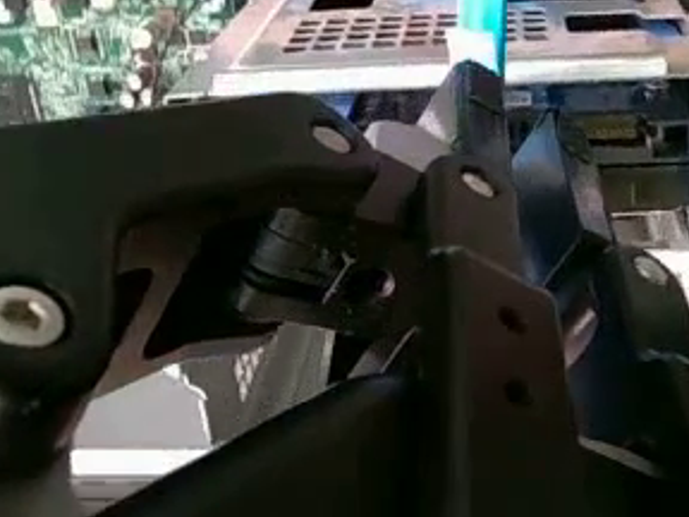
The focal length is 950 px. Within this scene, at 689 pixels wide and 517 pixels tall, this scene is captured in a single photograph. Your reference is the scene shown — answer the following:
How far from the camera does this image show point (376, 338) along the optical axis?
0.112m

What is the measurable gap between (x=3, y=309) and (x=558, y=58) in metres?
0.131

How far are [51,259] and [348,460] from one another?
2.9cm

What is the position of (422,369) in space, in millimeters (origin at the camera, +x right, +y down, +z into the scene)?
(7, 10, 88)

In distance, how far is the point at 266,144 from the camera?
0.106 meters

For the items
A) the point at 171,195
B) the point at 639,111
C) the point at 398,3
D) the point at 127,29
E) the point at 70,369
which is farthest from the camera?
the point at 127,29

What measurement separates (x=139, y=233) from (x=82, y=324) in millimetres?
17

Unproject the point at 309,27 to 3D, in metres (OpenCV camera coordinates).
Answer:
(-0.008, -0.053, 0.215)

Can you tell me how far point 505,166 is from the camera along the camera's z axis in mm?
129

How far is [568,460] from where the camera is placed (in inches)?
3.13

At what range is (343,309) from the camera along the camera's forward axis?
0.375ft

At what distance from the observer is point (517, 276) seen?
106 mm

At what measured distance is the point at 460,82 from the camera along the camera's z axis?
14.8 cm

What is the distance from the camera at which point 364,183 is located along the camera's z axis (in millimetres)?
113

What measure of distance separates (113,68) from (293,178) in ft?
0.800

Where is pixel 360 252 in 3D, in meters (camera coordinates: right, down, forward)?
(0.002, -0.001, 0.114)

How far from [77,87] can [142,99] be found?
2.3 centimetres

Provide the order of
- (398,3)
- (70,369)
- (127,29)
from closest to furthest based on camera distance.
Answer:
(70,369) < (398,3) < (127,29)

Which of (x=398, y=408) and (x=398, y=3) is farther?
(x=398, y=3)

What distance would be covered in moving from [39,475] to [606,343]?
0.067 meters

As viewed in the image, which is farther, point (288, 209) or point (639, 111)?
point (639, 111)

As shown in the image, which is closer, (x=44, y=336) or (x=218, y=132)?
(x=44, y=336)

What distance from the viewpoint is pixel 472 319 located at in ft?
0.298
